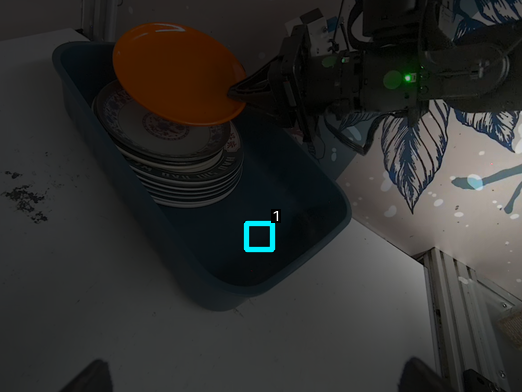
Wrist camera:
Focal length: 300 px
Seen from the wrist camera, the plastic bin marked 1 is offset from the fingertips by 1.0cm right.
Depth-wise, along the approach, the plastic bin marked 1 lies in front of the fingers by 26.6cm.
